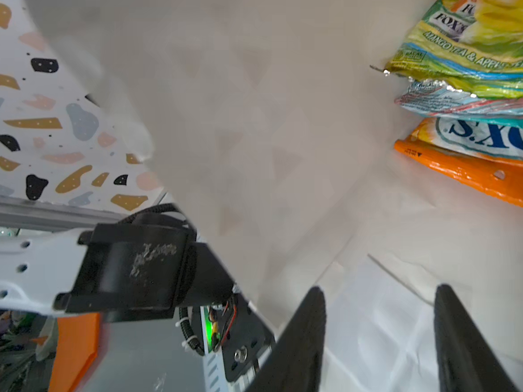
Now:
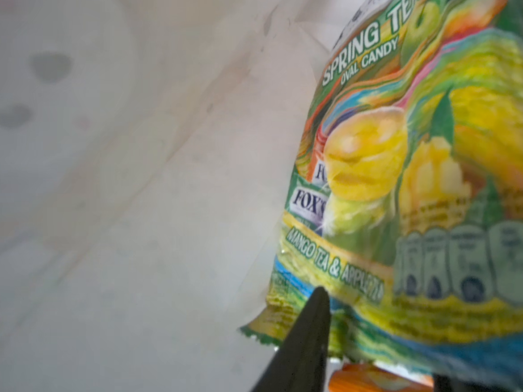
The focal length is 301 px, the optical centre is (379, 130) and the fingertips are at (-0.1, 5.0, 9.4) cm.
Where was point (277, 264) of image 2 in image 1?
[413, 45]
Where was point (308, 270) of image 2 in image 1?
[444, 53]
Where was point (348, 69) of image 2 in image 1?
out of view
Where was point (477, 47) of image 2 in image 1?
out of view
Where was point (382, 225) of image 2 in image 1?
out of view
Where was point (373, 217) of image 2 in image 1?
[515, 39]
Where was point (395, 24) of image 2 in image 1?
out of view
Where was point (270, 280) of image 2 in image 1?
[399, 52]
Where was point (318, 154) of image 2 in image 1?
out of view
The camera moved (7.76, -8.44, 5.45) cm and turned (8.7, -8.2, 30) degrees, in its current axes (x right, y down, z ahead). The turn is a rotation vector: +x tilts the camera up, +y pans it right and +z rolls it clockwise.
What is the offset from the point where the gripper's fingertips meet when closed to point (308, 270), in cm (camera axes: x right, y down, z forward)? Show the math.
Match in image 1: (444, 53)
Lens distortion: small
Without the rotation = (444, 53) rotated by (-8.7, 8.2, -30) degrees = (449, 64)
Shift in y = 64 - 270 = -206 px
Pixels from centre = 64 - 130 = -66 px
Depth = (focal length * move down - pixels from centre * move ahead) / shift = (301 * (-8.44) - (-66) * 5.45) / (-206) = (-2540.44 - (-359.7)) / (-206) = -2180.74 / (-206) = 10.6 cm
Right of the camera ≈ -2.5 cm
Down from the camera ≈ 4.6 cm
From the fingertips = (right, down, depth) - fingertips = (-2.5, 4.6, 10.6) - (-0.1, 5.0, 9.4) = (-2.4, -0.4, 1.2) cm
Is that point where the fingertips would close? maybe
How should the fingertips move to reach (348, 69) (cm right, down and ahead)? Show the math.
Match in image 1: out of view, so can't triangulate
Depth ≈ 13.4 cm
Right of the camera ≈ -1.4 cm
Down from the camera ≈ -2.5 cm
From the fingertips = (right, down, depth) - fingertips = (-1.4, -2.5, 13.4) - (-0.1, 5.0, 9.4) = (-1.3, -7.5, 4.0) cm
Is that point where the fingertips would close? no
